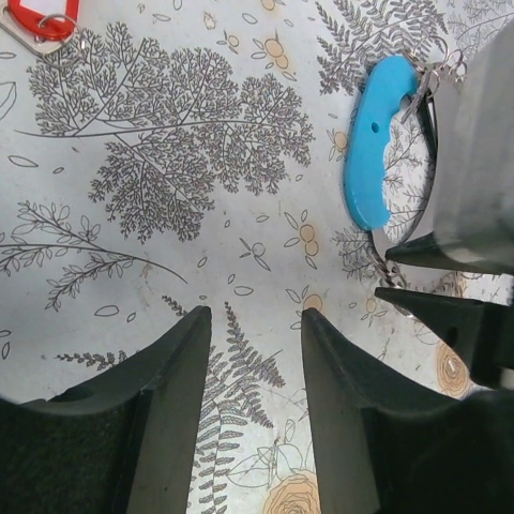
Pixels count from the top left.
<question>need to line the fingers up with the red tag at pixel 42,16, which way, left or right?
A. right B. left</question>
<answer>B</answer>
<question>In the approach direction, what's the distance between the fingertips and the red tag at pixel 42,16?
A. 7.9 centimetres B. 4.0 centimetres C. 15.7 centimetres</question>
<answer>A</answer>
